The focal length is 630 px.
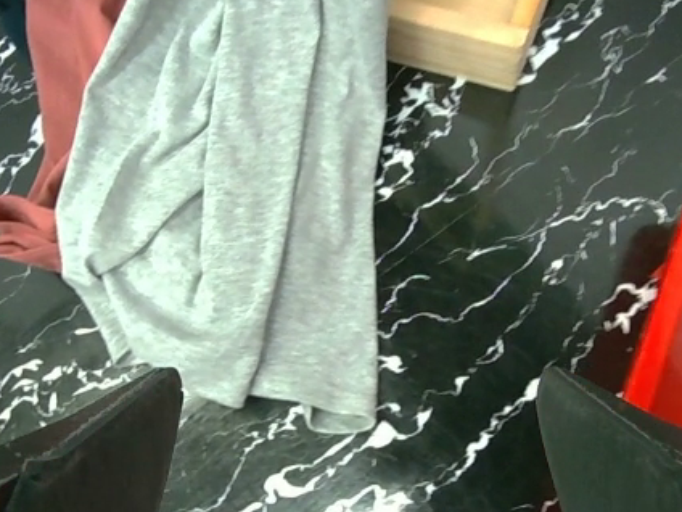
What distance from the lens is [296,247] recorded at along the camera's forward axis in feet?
1.38

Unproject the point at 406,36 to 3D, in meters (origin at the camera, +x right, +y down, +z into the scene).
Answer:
(0.047, -0.157, 0.461)

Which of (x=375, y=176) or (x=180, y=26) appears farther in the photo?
(x=375, y=176)

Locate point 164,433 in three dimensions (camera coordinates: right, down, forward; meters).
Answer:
(-0.039, 0.039, 0.138)

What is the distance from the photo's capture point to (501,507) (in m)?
0.38

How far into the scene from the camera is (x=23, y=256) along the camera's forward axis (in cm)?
44.0

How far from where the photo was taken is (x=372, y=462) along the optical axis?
1.325ft

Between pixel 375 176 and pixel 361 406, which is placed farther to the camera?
pixel 375 176

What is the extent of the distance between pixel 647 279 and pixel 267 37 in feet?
0.98

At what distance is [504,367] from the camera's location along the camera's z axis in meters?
0.41

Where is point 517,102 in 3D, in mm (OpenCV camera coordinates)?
(131, -113, 470)

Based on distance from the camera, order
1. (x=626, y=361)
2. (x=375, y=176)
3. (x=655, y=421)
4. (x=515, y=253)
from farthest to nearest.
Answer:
1. (x=375, y=176)
2. (x=515, y=253)
3. (x=626, y=361)
4. (x=655, y=421)

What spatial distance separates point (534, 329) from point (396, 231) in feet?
0.39

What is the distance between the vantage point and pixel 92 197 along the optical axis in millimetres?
419

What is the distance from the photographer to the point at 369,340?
0.42 metres

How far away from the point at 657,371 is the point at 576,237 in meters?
0.13

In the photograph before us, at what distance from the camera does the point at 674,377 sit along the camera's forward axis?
38.7 centimetres

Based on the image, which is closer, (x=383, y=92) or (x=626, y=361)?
(x=626, y=361)

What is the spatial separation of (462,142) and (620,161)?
11.2 centimetres

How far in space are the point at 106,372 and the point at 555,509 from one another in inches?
12.58

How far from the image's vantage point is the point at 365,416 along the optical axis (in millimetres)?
398

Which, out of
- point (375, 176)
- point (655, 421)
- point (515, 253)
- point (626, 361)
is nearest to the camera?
point (655, 421)

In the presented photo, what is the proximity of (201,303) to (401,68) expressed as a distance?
237mm
